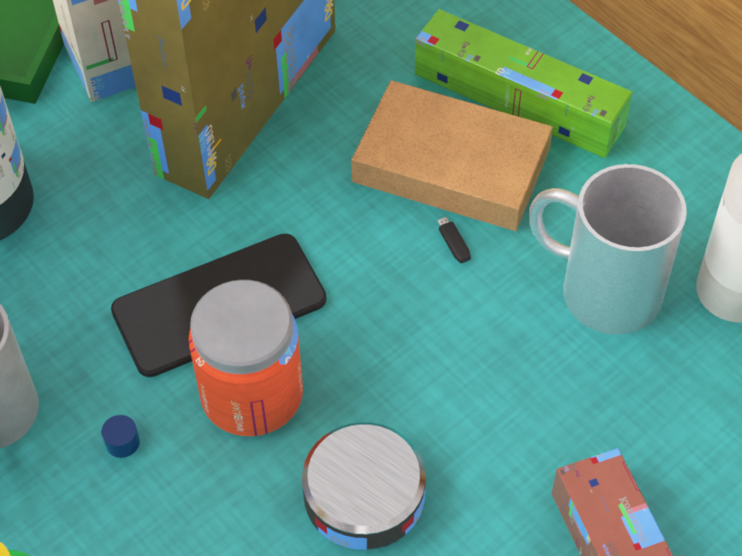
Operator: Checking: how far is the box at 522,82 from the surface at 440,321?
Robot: Approximately 21.4 cm
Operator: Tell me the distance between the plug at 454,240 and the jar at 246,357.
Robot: Approximately 23.8 cm
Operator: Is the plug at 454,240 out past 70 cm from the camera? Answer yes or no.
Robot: Yes
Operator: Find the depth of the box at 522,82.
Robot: Approximately 123.0 cm
